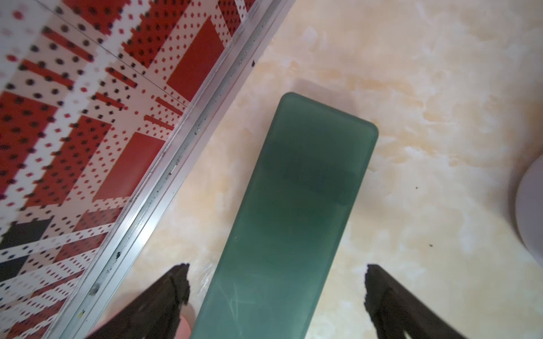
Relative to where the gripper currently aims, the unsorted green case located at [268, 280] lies 0.4 cm to the left and 2.7 cm down.
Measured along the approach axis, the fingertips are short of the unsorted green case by 1.5 cm.
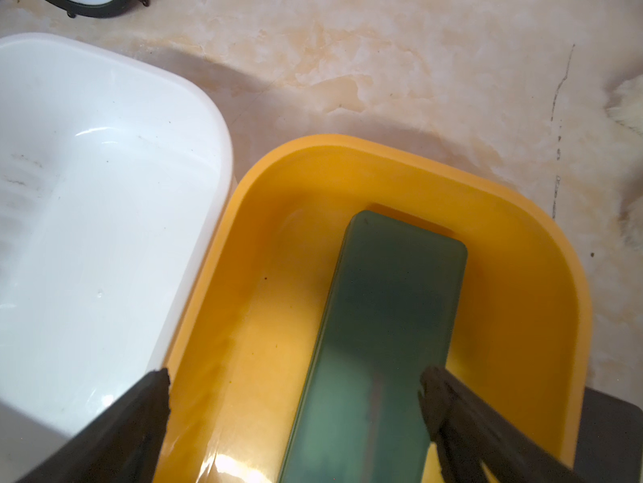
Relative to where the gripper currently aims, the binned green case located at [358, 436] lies 3.4 cm to the right and 6.5 cm down.
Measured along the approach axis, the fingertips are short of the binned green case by 2.2 cm.
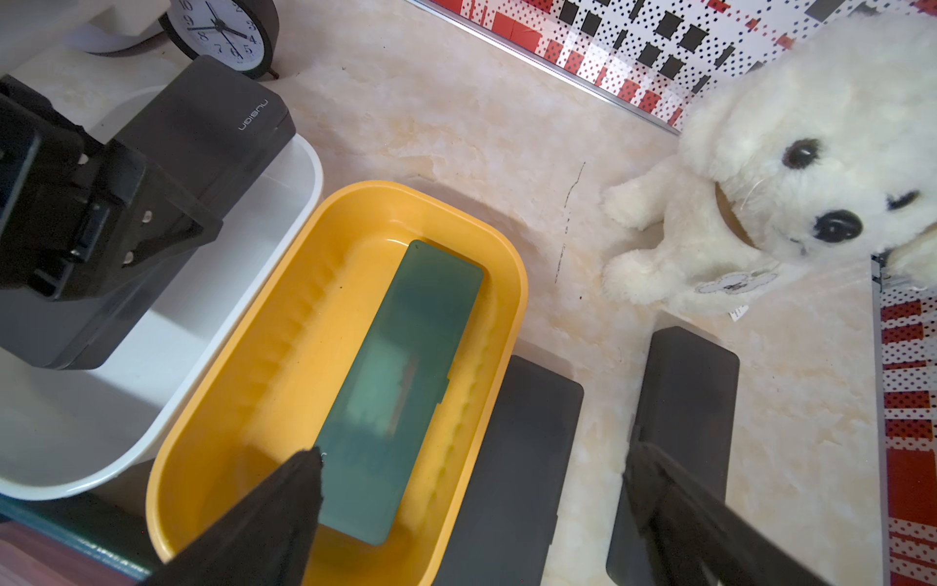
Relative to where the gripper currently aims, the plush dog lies 17.0 cm to the right and 5.5 cm up.
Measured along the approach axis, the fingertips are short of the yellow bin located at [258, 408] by 11.5 cm.
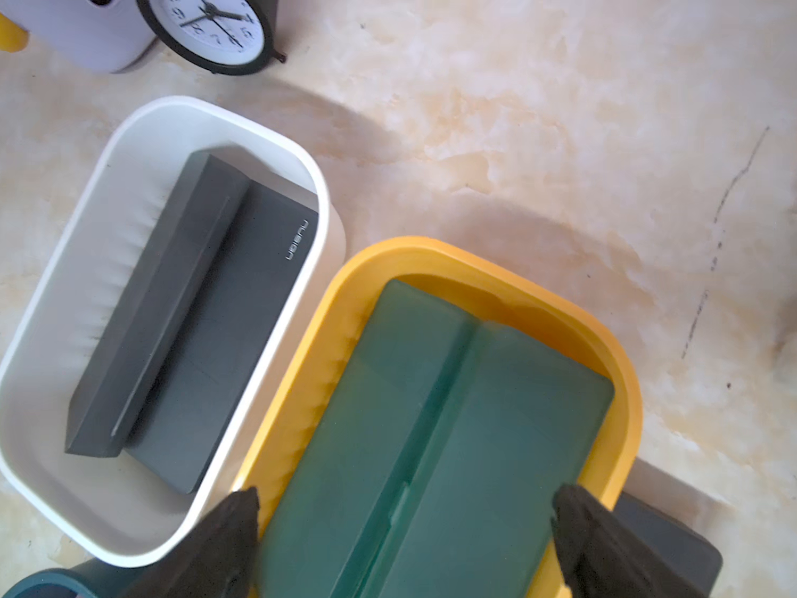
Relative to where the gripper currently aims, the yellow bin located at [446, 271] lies 2.3 cm to the right and 1.8 cm up.
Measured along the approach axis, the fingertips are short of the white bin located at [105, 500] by 9.4 cm.
